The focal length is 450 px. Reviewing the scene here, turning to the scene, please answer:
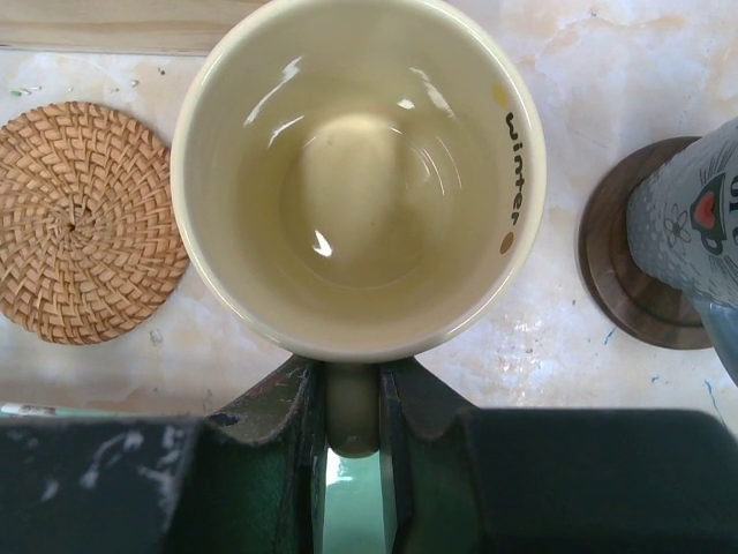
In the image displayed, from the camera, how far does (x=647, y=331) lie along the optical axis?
0.190 meters

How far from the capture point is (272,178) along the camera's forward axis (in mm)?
132

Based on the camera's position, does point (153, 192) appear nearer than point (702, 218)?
No

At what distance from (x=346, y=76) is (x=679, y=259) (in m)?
0.119

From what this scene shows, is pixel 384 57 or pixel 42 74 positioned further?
pixel 42 74

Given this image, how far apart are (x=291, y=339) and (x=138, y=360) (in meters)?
0.139

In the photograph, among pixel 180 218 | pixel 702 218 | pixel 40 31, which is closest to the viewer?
pixel 180 218

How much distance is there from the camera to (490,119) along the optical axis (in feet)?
0.351

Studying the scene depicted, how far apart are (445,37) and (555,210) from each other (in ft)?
0.391

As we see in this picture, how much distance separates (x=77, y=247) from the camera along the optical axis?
0.657 feet

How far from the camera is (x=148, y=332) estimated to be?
206 millimetres

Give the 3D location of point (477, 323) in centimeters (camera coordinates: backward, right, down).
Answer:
(-20.0, 4.8, 1.9)

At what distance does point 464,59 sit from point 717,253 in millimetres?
88

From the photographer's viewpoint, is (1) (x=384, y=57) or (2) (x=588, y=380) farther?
(2) (x=588, y=380)

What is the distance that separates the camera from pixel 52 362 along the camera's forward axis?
208mm

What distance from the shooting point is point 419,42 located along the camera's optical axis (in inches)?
4.10

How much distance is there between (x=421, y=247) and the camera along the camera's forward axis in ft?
0.450

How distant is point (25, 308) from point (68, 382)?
0.038m

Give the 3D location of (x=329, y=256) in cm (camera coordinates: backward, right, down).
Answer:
(-13.9, -1.2, -0.7)

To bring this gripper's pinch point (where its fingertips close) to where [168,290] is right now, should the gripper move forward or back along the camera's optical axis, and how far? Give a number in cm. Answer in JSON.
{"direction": "forward", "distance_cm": 5.0}

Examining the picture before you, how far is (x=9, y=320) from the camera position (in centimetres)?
20.3

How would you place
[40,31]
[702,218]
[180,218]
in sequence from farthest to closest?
[40,31], [702,218], [180,218]

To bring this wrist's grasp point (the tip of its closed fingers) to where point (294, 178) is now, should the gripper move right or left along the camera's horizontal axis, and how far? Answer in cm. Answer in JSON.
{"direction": "left", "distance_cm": 1.9}

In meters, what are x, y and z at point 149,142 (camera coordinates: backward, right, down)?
(-0.197, -0.096, -0.061)

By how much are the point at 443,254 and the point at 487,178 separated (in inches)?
1.01

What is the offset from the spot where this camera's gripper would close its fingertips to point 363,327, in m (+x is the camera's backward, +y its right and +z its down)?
(0.035, 0.002, -0.009)

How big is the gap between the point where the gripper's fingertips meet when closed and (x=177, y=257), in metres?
0.099
